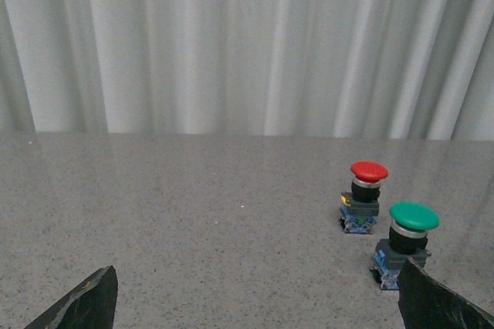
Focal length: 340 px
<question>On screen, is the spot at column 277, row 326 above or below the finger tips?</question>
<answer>Below</answer>
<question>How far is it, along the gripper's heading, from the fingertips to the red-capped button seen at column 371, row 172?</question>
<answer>9.6 inches</answer>
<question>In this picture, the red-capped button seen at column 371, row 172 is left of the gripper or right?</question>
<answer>Right</answer>
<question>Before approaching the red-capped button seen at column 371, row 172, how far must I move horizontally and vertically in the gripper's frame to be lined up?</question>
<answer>Right: 5.9 inches, down: 3.2 inches</answer>
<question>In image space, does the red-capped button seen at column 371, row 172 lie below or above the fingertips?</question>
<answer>Above</answer>
